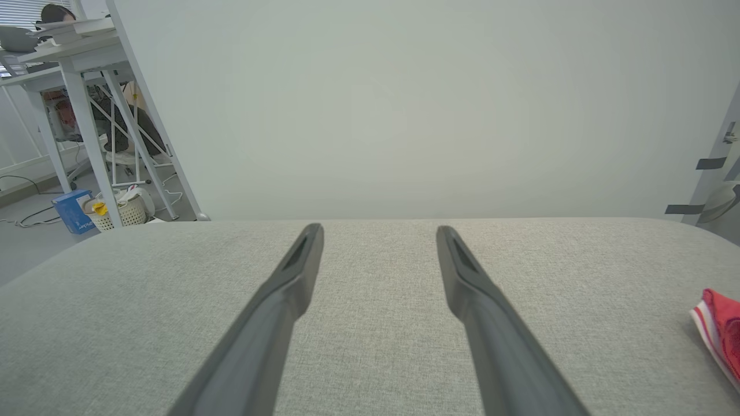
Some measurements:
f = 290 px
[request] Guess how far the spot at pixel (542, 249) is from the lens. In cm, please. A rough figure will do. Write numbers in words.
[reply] Thirty-two centimetres
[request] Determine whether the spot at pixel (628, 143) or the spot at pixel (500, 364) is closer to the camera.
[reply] The spot at pixel (500, 364)
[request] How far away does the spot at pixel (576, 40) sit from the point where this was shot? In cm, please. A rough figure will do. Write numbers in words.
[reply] Forty-two centimetres
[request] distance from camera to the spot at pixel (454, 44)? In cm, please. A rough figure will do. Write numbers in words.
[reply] Forty-six centimetres
